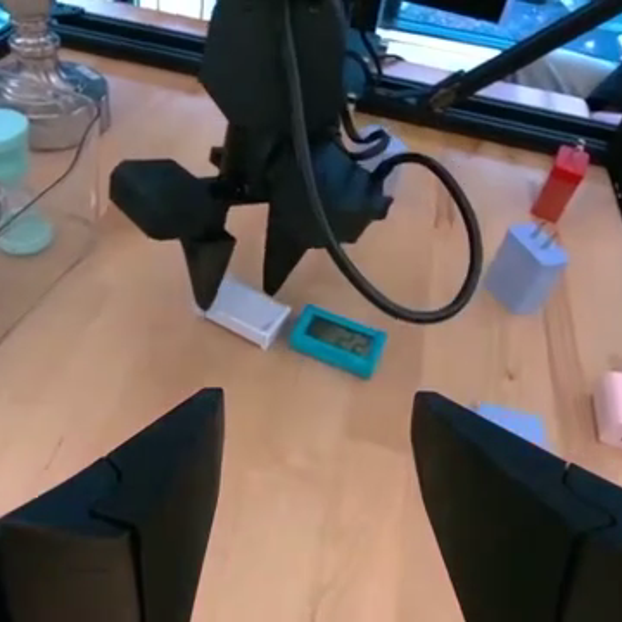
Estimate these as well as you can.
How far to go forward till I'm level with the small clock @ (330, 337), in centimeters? ~27.0 cm
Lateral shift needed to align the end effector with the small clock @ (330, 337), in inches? 1.4 in right
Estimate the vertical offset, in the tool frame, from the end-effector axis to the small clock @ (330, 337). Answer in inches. 3.7 in down
